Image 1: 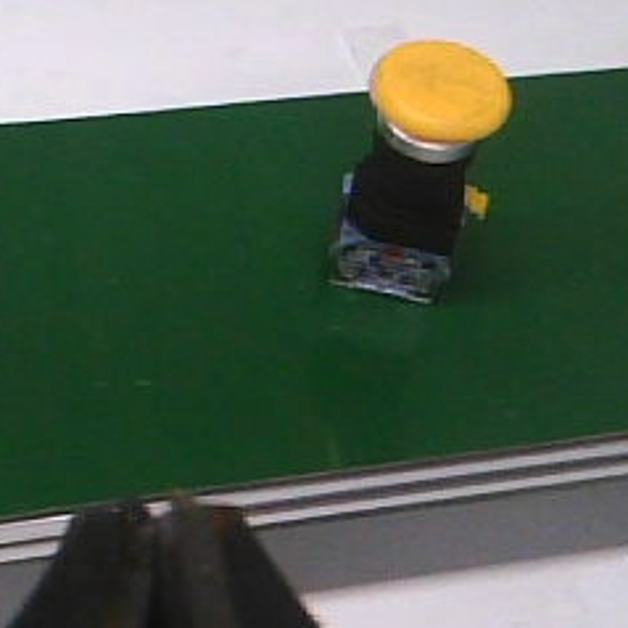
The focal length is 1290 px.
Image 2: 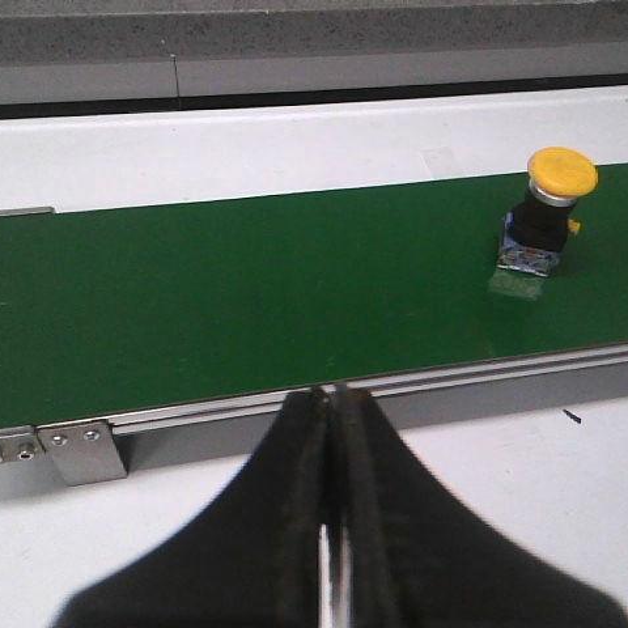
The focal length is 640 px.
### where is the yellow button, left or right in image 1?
Right

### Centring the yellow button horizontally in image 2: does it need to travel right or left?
Left

